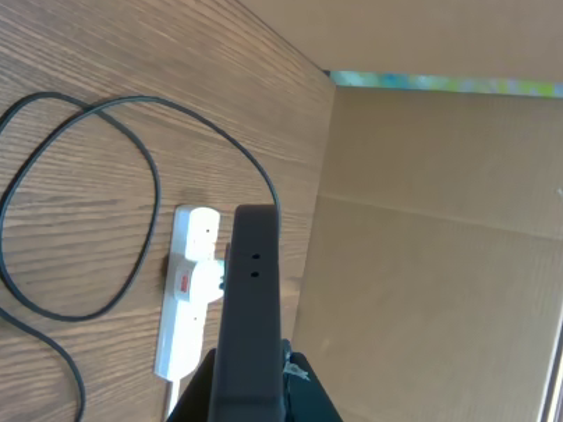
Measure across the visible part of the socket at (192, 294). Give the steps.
Real size: about 20.8 cm
Opposite edges: (181, 377), (204, 208)
Size in the image = sqrt((204 - 181)^2 + (377 - 208)^2) = 171 px
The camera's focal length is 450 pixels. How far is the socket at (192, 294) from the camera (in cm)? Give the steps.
Distance from the camera = focal length * real size / size in the image = 450 * 20.8 / 171 = 54.7 cm
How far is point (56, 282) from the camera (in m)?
0.398
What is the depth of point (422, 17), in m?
0.518
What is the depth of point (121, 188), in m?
0.446
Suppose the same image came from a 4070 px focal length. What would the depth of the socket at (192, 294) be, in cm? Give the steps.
Distance from the camera = focal length * real size / size in the image = 4070 * 20.8 / 171 = 495.1 cm
